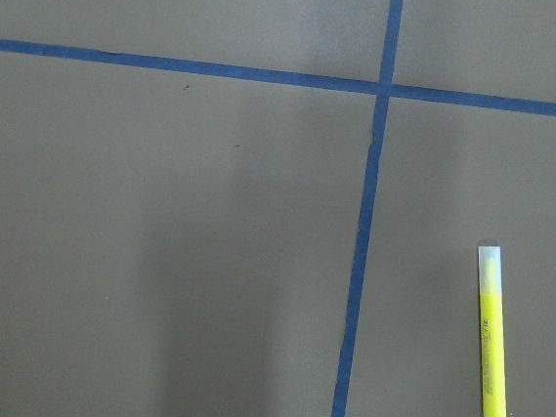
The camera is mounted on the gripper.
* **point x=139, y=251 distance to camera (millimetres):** 371
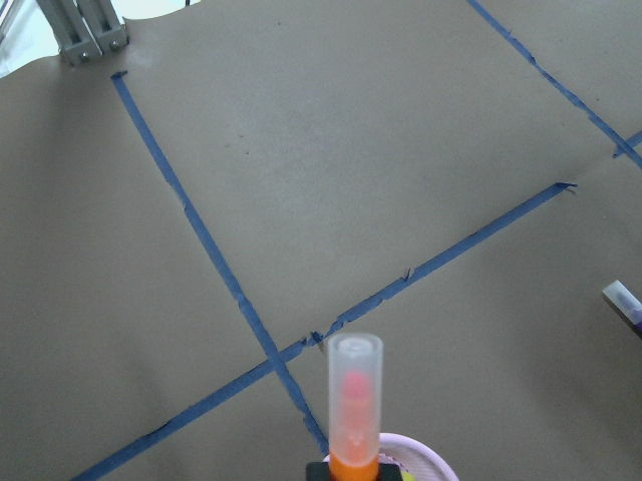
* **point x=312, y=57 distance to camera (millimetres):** 505
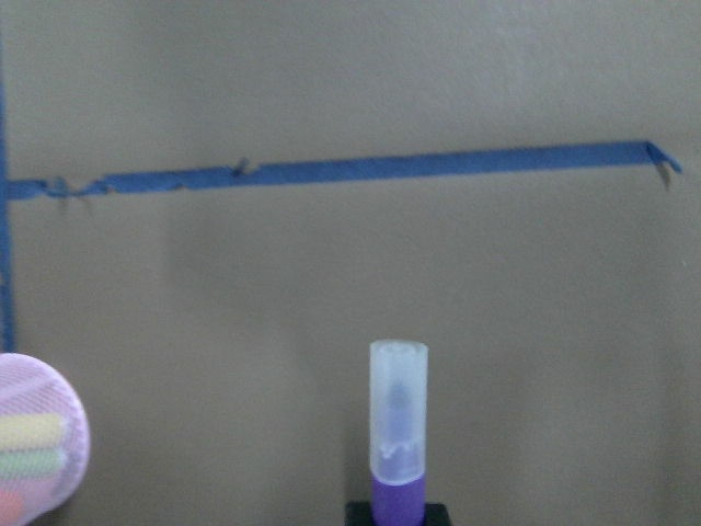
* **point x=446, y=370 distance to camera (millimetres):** 225
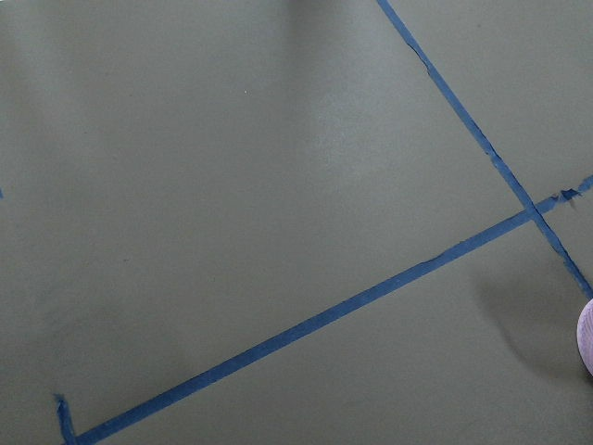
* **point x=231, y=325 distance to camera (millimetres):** 331
